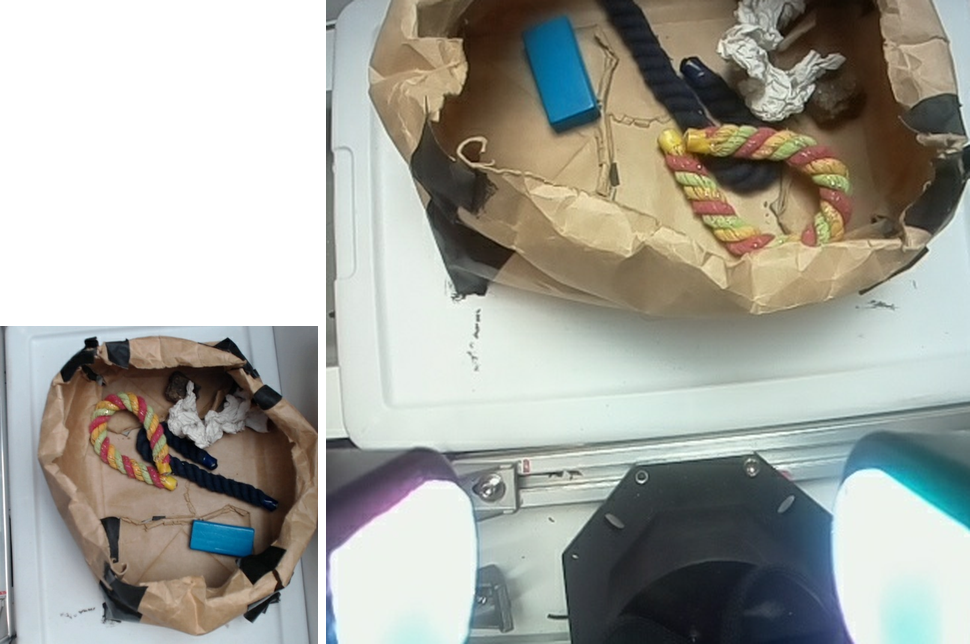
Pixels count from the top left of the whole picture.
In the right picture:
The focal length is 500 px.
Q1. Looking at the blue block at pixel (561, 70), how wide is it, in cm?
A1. 3.2 centimeters

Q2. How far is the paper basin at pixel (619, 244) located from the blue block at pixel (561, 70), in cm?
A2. 15.6 centimeters

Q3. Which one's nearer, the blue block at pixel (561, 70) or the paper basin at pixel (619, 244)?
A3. the paper basin

